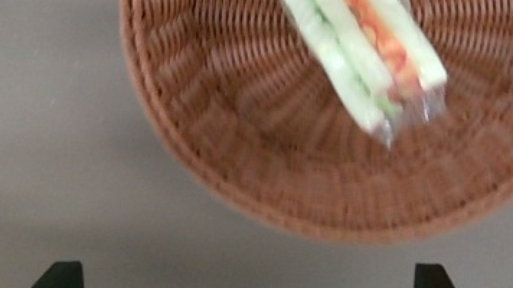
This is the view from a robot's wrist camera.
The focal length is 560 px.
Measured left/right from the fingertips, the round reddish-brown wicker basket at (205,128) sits 1.8 inches to the left.
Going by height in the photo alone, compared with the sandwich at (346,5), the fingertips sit lower.
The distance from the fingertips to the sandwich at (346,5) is 6.0 inches.
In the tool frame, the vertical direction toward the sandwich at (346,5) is up.
